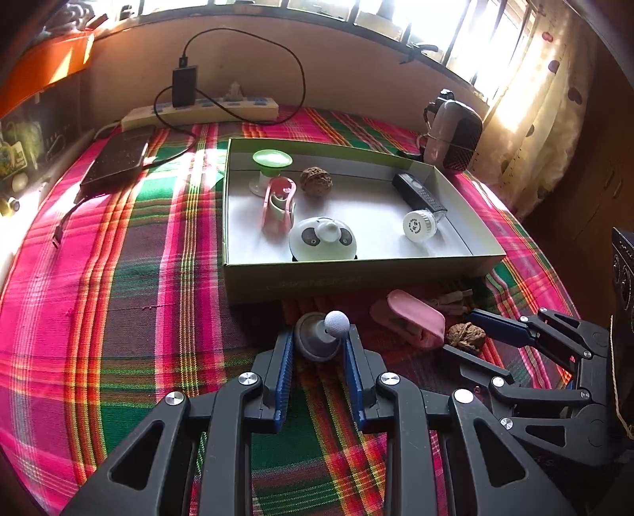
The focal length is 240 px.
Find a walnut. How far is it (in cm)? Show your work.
Location: (316, 179)
Endpoints: (303, 170), (327, 194)
Apparent size = √((327 − 303)² + (194 − 170)²) = 34 px
Real size ≈ 2.9 cm
Depth = focal length × real size / apparent size = 240 × 2.9 / 34 = 20.5 cm
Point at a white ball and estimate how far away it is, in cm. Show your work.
Location: (336, 322)
Endpoints: (331, 335), (342, 312)
Apparent size = √((342 − 331)² + (335 − 312)²) = 25 px
Real size ≈ 1.1 cm
Depth = focal length × real size / apparent size = 240 × 1.1 / 25 = 10.6 cm
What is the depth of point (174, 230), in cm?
15.6
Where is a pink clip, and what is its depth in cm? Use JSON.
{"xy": [276, 206], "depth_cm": 17.0}
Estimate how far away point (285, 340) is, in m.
0.107
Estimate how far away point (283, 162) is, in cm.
18.0
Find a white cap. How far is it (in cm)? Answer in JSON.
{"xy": [419, 224], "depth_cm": 19.2}
